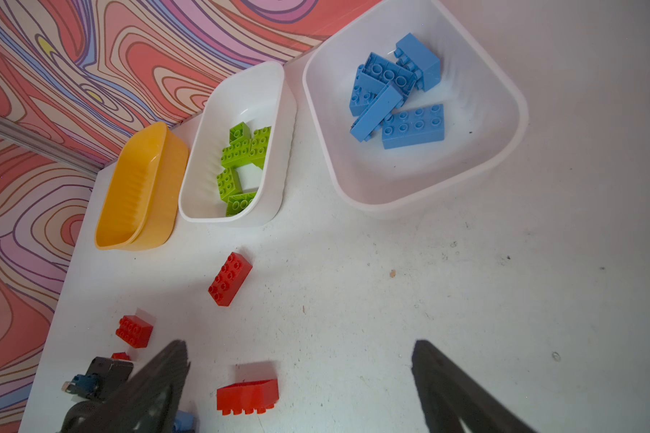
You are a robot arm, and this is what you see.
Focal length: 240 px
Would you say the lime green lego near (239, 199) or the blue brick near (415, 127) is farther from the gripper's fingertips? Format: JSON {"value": "lime green lego"}
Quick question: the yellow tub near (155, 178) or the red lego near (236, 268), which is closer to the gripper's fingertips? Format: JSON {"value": "red lego"}
